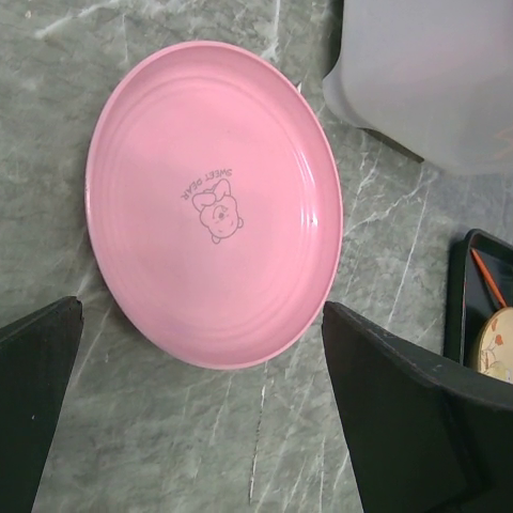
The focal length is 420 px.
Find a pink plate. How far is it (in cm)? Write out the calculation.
Pixel: (215, 203)
Endpoints: (213, 42), (213, 368)
Size in pixels = 368 - 42 = 326 px
Real size ≈ 19.7 cm
Distance from the camera = focal length × real size / size in pixels = 420 × 19.7 / 326 = 25.4 cm
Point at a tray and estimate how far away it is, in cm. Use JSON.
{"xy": [481, 304], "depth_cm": 53.5}
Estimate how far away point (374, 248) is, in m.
0.40
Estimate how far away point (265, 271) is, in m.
0.30
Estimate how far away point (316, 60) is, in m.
0.35
